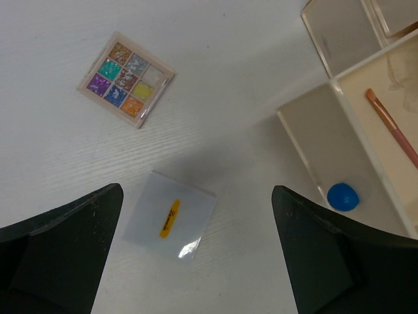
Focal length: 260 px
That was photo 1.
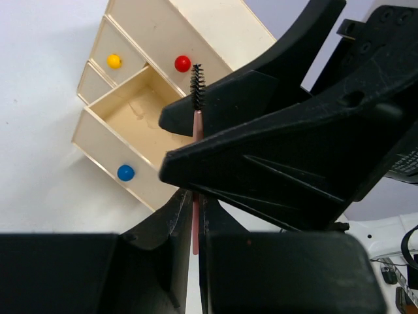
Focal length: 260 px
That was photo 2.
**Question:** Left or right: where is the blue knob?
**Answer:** Left

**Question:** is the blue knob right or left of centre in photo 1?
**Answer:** Right

